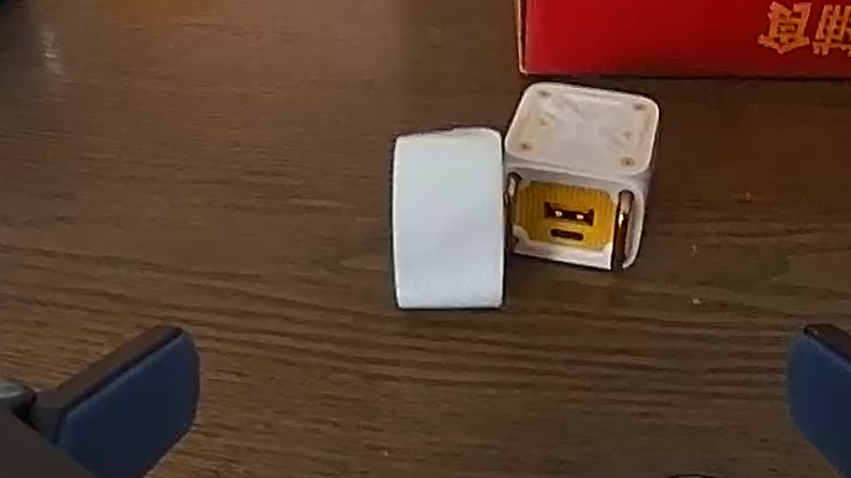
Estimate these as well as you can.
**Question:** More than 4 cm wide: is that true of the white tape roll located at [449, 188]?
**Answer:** no

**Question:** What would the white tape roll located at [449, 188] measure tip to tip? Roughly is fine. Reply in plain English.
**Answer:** I'd put the white tape roll located at [449, 188] at 4 cm.

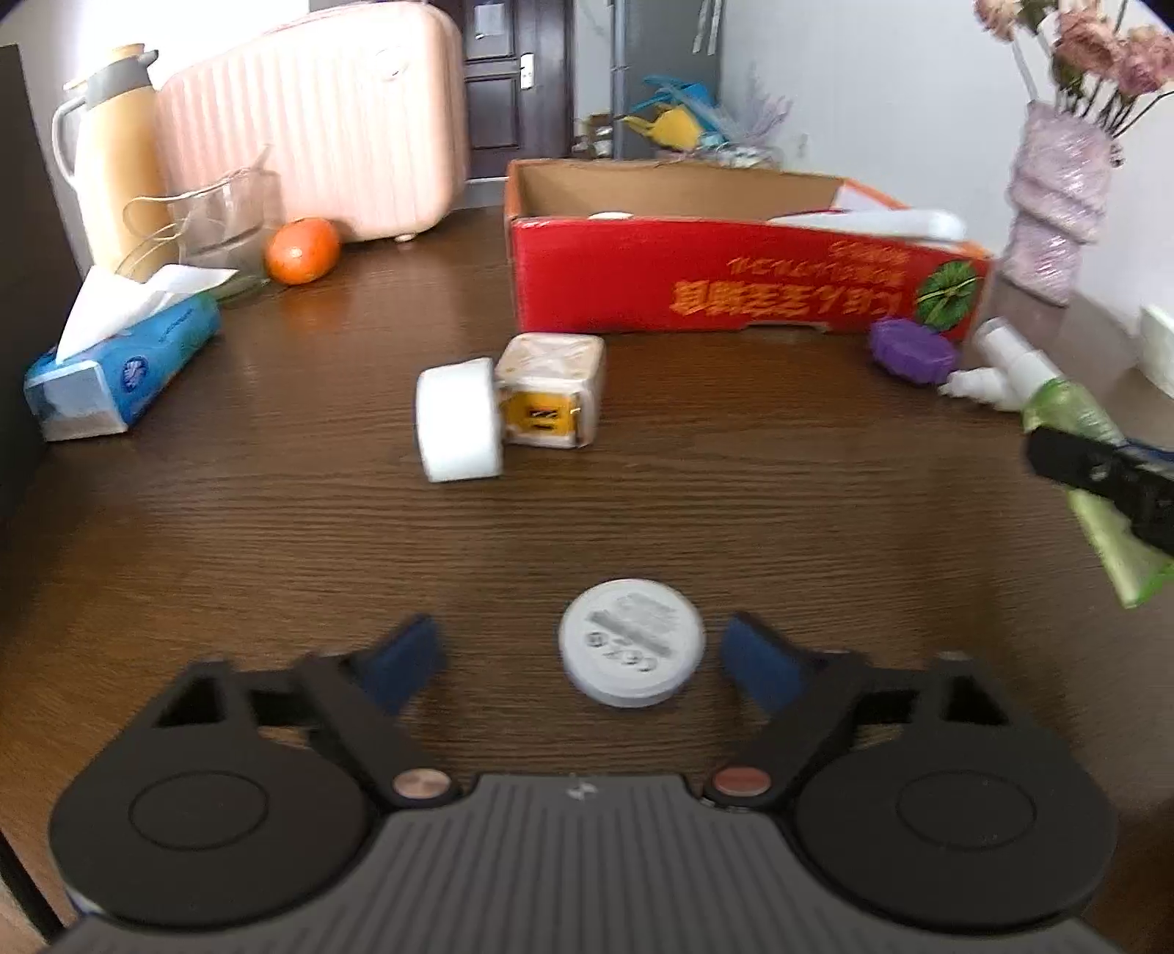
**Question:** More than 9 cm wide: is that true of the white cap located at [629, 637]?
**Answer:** no

